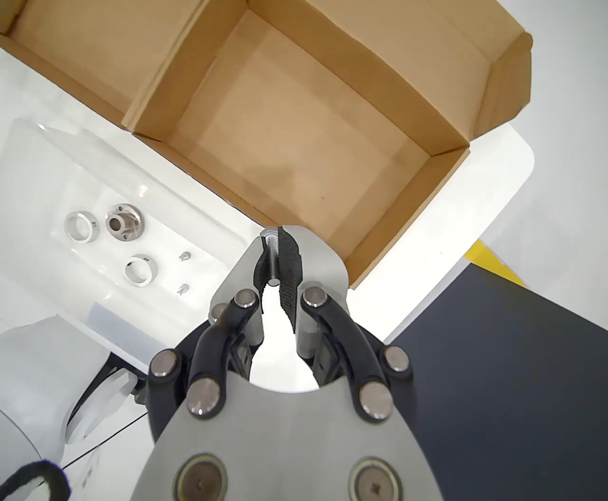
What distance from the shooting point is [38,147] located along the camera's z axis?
31.8 centimetres

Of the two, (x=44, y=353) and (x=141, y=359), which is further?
(x=44, y=353)

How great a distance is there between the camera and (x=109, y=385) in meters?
0.435

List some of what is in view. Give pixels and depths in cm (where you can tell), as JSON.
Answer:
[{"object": "dark floor mat", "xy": [498, 357], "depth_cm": 68.8}, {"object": "small threaded bolt", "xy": [272, 259]}]

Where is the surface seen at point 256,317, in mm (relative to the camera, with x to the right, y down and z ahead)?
(-13, 29, 86)

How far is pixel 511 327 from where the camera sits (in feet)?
2.335

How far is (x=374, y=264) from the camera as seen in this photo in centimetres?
26.9

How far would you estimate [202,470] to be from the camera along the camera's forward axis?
0.045m

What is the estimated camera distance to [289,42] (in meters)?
0.276

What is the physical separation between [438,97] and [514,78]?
11.9cm

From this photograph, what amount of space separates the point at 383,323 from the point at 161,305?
36.1 cm

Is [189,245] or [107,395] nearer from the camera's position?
[189,245]

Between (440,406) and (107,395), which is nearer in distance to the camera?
(107,395)

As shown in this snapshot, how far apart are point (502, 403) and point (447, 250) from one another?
0.663m

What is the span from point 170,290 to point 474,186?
484mm

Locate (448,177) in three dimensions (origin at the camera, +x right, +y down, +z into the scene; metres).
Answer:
(0.176, -0.072, 0.244)

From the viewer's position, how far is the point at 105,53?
284mm

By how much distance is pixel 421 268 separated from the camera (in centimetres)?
33.9
